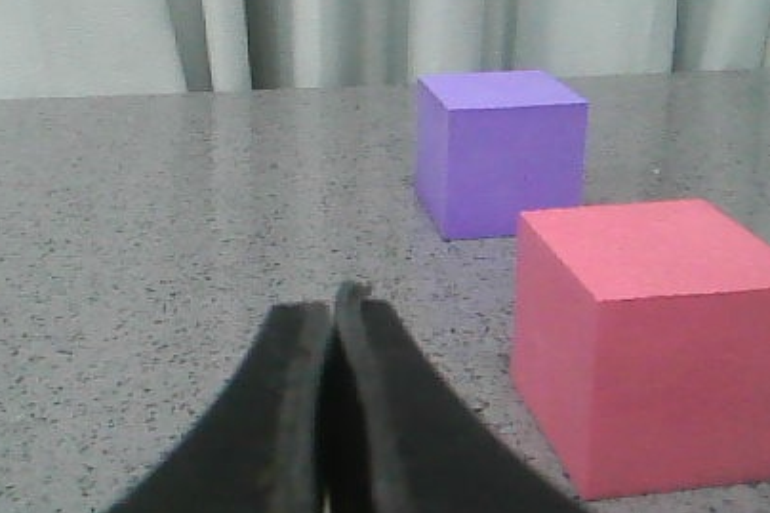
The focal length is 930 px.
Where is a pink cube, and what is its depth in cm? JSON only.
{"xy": [666, 330], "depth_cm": 23.4}
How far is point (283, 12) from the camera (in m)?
0.660
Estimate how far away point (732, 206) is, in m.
0.438
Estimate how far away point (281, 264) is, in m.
0.386
